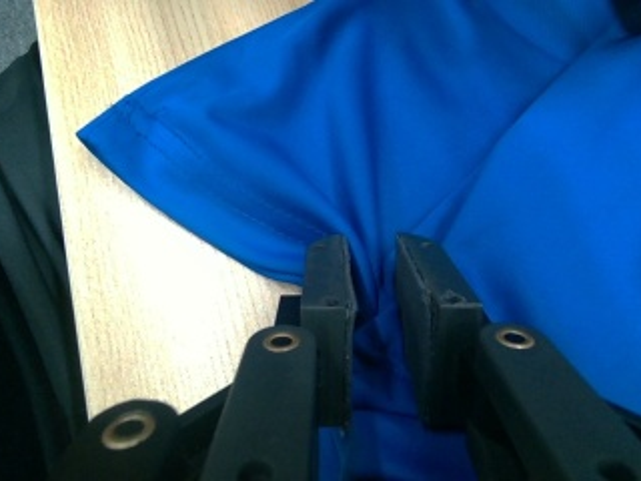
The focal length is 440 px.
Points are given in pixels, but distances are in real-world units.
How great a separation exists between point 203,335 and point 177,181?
0.040m

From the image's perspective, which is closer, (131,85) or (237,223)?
(237,223)

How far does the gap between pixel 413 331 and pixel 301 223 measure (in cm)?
3.8

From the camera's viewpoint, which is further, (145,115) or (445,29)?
(445,29)

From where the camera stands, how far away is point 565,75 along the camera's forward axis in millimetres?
132

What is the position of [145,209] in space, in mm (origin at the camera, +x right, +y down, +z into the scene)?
(-42, -7, 104)

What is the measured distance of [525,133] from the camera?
4.66 inches

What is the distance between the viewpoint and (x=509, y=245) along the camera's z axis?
0.348ft

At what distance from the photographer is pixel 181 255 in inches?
4.15

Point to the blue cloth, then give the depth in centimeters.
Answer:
(507, 181), 11.3 centimeters

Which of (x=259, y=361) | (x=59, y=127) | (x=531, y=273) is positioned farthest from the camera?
(x=59, y=127)

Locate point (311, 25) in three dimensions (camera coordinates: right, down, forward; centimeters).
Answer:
(-0.3, -6.3, 12.7)

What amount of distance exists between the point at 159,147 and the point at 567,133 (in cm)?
10.9

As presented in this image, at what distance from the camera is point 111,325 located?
11.3 cm

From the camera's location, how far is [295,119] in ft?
0.389

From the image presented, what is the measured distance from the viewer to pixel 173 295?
0.117m

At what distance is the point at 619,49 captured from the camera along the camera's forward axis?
5.43 inches
